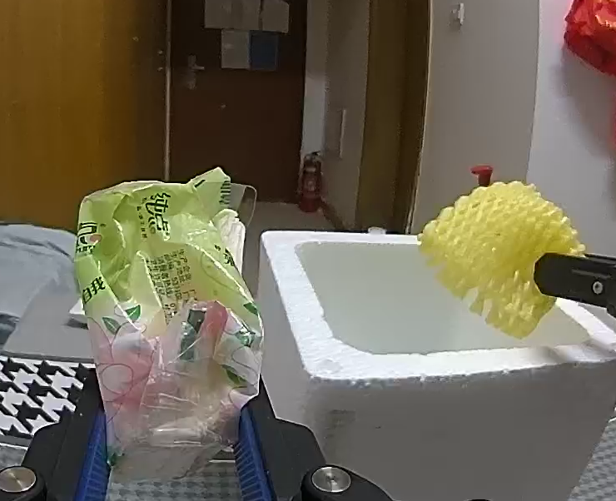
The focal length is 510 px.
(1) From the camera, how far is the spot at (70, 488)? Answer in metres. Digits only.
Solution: 0.07
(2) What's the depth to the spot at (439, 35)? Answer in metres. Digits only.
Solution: 2.02
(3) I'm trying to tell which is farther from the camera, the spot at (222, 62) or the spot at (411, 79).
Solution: spot at (222, 62)
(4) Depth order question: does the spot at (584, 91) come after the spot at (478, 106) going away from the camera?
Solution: No.
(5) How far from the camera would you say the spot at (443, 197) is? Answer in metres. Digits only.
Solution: 2.08
